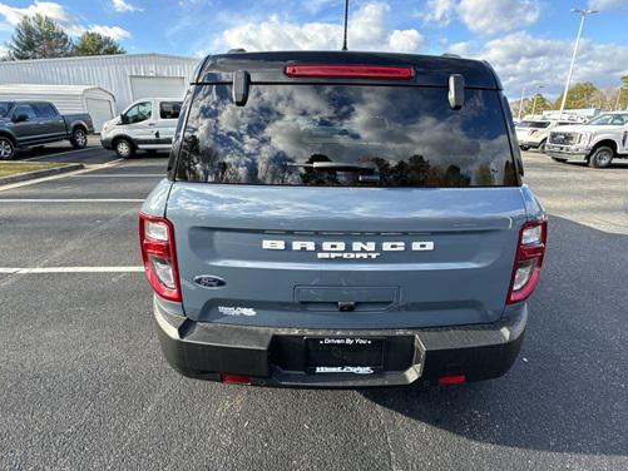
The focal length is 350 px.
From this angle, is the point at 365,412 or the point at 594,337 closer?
the point at 365,412

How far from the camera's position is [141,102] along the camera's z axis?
505 inches

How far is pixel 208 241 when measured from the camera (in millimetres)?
1684

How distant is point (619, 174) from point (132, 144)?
1698 centimetres

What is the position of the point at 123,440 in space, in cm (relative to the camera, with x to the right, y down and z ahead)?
(-104, 111, 204)

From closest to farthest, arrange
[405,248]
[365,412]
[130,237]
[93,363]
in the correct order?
1. [405,248]
2. [365,412]
3. [93,363]
4. [130,237]

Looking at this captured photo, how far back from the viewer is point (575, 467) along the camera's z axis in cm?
185

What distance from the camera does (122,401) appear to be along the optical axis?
7.55ft

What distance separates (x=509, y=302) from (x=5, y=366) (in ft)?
11.0

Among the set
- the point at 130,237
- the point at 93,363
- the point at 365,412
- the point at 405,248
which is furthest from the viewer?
the point at 130,237

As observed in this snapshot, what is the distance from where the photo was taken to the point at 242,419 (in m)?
2.17

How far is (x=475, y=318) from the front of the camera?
183cm

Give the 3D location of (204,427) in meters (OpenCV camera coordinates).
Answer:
(-0.62, 1.10, 2.12)

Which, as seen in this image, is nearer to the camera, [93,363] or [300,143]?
[300,143]

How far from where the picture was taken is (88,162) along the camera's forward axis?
12.4 meters

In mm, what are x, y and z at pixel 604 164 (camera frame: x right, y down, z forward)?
(10673, -2615, 12052)

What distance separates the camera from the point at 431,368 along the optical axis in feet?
5.68

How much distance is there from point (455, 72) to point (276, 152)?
1045 mm

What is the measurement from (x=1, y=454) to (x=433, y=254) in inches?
96.9

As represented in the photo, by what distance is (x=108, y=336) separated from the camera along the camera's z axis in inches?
116

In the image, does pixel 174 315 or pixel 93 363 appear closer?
pixel 174 315

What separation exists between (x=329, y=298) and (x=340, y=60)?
1.23 metres

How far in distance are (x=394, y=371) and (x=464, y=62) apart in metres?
1.70
